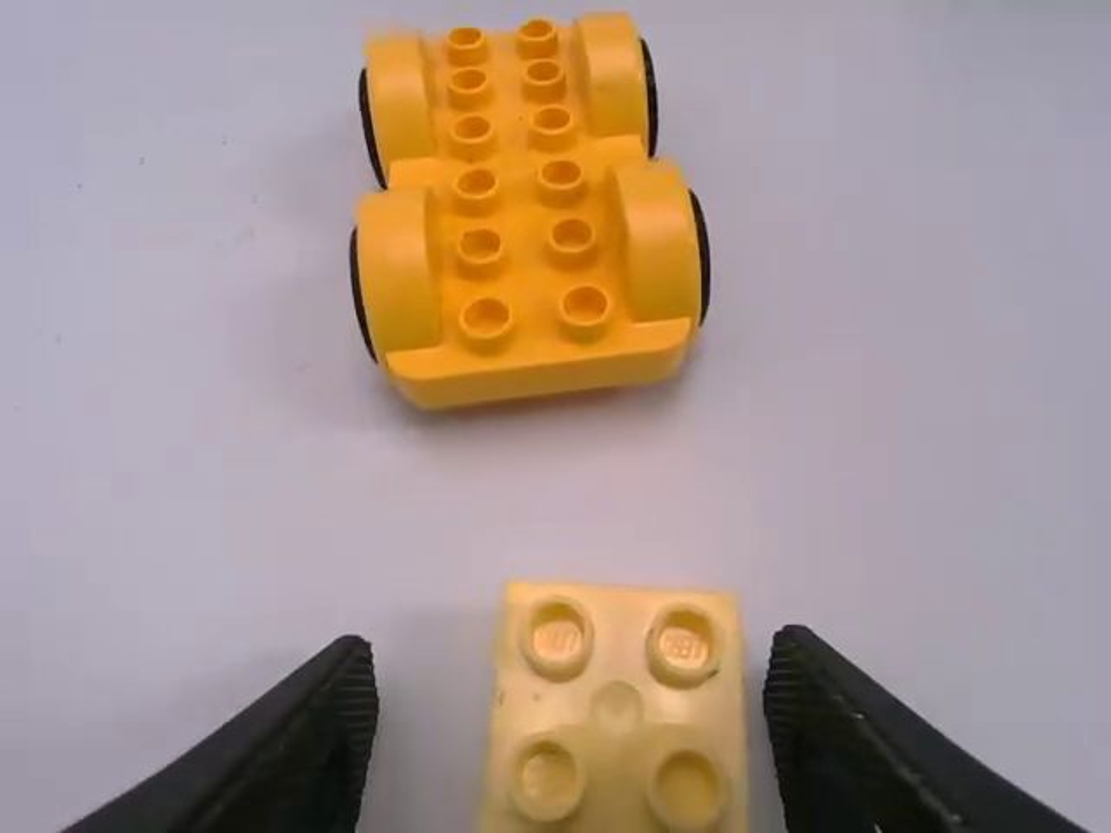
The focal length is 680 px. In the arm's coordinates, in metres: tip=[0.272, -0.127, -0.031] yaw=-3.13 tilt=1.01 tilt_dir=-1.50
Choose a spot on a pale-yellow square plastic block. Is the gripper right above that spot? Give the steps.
Pale-yellow square plastic block: at (617, 738)
Going straight down, the gripper lands at: (573, 668)
Error right in the picture ≈ 0.006 m
Error up in the picture ≈ -0.010 m
Picture right, in the arm's axes = (cos(yaw), sin(yaw)) = (cos(-3.13), sin(-3.13)) = (-1.000, -0.012)
Picture up, in the arm's axes = (-sin(yaw), cos(yaw)) = (0.012, -1.000)
Move = error right · picture right + error up · picture up = 0.006 · (-1.000, -0.012) + (-0.010) · (0.012, -1.000) = (-0.006, 0.010) m
Goal = tip + move = (0.272, -0.127) + (-0.006, 0.010) = (0.266, -0.117) m
Length of the move = √((-0.006)² + 0.010²) = 0.012 m
Lined up (within 0.02 m)? 0.012 < 0.02, so yes
